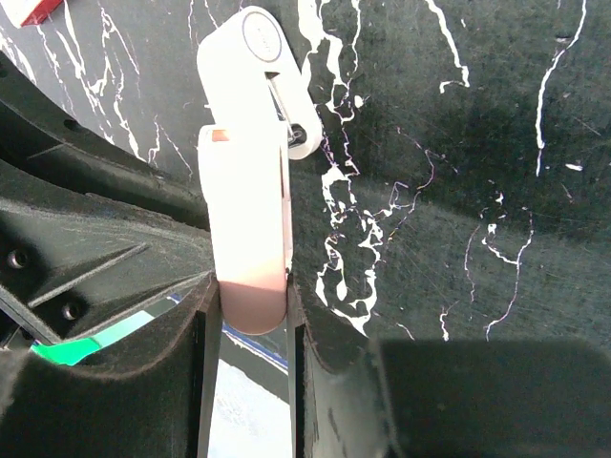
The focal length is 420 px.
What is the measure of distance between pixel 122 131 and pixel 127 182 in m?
0.17

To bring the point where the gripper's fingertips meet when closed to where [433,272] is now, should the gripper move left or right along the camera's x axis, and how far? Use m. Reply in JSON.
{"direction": "right", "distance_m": 0.077}

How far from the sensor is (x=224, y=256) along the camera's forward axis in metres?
0.13

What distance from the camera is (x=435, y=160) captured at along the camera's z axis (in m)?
0.17

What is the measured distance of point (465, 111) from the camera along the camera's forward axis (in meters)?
0.15

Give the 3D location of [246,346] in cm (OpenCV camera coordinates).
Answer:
(-5.1, 10.1, 35.0)

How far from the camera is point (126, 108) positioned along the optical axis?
27.7cm

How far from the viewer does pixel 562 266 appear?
0.522 ft

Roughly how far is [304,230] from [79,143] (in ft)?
0.40

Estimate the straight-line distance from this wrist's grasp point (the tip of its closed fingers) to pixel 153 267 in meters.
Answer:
0.04

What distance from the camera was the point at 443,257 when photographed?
0.19 meters

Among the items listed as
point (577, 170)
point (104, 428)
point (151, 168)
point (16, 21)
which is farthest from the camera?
point (16, 21)

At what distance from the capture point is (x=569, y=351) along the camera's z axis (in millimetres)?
36

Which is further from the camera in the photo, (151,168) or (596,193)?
(151,168)

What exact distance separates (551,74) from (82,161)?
160 mm

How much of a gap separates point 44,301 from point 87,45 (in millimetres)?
198

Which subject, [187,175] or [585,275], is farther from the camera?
[187,175]

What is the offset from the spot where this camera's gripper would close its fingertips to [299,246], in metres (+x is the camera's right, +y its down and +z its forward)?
(0.015, -0.009, 0.095)

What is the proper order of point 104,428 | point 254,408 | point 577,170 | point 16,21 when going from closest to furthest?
1. point 104,428
2. point 577,170
3. point 16,21
4. point 254,408

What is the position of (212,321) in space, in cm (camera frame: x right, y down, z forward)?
(-2.6, 2.6, 11.4)

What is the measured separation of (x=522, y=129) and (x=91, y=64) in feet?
0.88

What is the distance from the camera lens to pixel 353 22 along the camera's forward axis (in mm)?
157

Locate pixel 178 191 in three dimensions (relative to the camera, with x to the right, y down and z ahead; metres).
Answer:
(-0.049, -0.015, 0.156)

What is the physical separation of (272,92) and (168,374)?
143 mm

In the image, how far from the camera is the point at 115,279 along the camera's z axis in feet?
0.52

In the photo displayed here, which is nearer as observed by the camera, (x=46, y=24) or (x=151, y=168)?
(x=151, y=168)

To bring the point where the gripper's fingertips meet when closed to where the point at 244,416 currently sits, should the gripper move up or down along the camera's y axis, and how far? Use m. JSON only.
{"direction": "down", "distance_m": 0.186}
